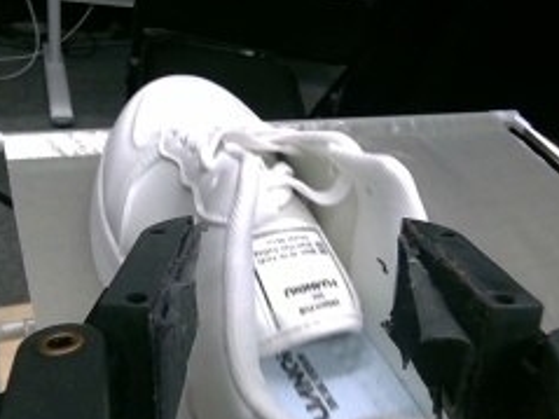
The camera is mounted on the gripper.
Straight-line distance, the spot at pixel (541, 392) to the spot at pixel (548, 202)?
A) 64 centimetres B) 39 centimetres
B
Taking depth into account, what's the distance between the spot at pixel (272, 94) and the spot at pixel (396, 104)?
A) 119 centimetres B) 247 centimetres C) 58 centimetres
C
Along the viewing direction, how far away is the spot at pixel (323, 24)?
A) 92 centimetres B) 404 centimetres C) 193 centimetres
A
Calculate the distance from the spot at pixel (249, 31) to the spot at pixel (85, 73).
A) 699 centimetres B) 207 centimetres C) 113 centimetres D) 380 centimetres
C
